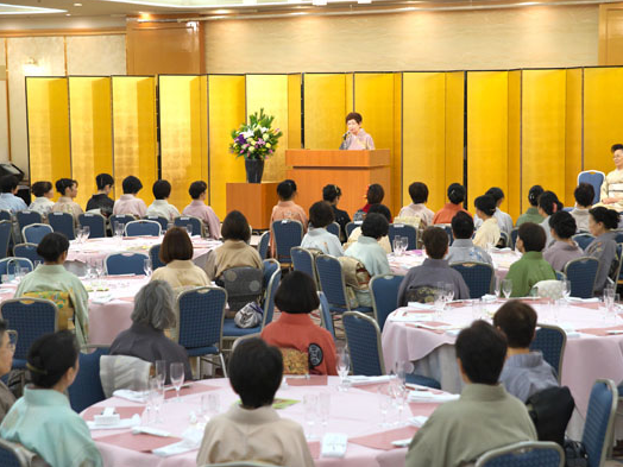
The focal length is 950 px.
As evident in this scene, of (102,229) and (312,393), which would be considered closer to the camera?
(312,393)

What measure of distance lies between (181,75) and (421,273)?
35.8 feet

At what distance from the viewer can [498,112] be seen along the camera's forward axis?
1552cm

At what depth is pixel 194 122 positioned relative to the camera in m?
17.2

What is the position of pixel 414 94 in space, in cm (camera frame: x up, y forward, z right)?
(234, 1592, 173)

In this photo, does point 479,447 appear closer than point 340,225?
Yes

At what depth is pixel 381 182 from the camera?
15.3 meters

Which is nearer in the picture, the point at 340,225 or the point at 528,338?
the point at 528,338

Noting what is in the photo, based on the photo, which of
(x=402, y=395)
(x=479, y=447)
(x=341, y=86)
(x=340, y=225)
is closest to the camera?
(x=479, y=447)

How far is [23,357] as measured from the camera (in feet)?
21.5

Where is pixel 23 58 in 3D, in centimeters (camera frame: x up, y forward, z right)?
(368, 2012, -607)

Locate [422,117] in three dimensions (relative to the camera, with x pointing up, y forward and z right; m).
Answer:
(1.96, 15.94, 1.87)

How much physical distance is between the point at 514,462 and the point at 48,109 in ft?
51.9

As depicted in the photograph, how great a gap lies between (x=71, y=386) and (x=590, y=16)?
43.1ft

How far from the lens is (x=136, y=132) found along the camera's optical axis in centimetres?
1748

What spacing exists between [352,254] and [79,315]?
8.15ft

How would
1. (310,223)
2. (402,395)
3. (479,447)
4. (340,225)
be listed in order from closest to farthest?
(479,447) < (402,395) < (310,223) < (340,225)

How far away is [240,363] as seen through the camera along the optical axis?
3.42 metres

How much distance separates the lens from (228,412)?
344cm

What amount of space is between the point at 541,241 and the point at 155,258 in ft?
12.3

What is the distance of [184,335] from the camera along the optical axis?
6.66m

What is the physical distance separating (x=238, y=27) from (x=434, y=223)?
899 centimetres

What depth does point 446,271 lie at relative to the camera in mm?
6871
